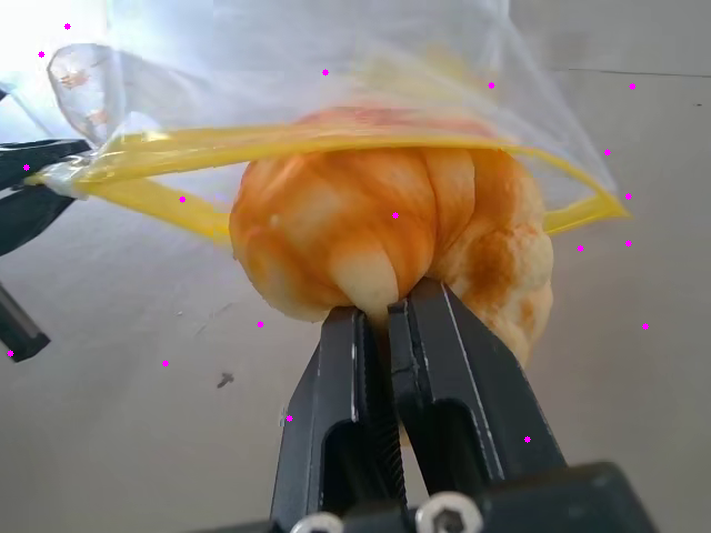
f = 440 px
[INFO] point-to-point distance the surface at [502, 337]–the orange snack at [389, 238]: 3.8 cm.
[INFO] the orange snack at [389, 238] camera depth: 8.2 cm.
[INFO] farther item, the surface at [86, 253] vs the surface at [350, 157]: The surface at [86, 253].
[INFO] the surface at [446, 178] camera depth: 9.4 cm.
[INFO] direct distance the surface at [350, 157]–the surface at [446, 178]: 2.2 cm.
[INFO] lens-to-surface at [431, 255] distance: 9.1 cm.
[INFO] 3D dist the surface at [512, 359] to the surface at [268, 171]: 6.0 cm.
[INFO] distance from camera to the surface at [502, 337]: 9.9 cm.
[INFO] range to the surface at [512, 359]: 6.6 cm.
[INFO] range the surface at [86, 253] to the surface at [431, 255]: 28.6 cm.
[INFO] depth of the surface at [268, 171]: 9.2 cm.
